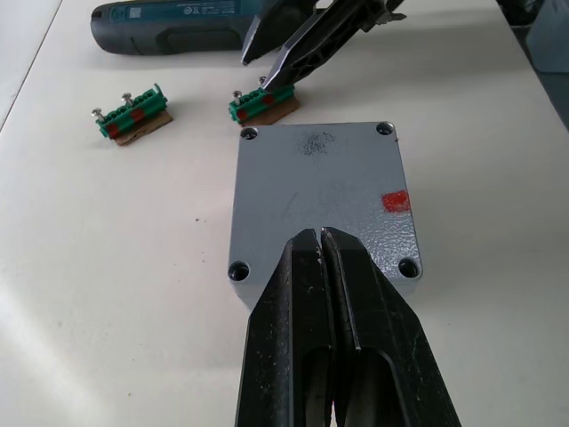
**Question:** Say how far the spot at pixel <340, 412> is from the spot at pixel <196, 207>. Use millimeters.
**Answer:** ~166mm.

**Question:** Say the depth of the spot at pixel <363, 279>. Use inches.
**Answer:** ~2.7in.

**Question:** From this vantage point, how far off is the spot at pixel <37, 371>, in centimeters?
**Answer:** ~17.2cm.

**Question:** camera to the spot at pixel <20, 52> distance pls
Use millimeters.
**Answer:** ~297mm.

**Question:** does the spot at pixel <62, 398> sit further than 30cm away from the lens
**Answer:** No.

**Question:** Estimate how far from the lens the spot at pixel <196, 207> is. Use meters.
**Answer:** ~0.212m.

